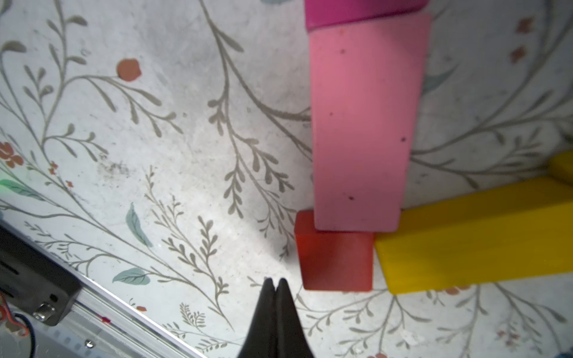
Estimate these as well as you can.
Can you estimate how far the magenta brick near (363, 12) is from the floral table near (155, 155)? roughly 92 millimeters
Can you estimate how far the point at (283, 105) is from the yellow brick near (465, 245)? roughly 78 millimeters
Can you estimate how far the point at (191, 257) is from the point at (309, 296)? roughly 71 millimeters
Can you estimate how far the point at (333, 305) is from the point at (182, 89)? roughly 124 millimeters
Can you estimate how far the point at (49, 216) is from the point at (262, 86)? roughly 153 millimeters
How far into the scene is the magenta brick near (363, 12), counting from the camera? roughly 47 millimeters
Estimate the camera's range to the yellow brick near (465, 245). roughly 69 millimeters
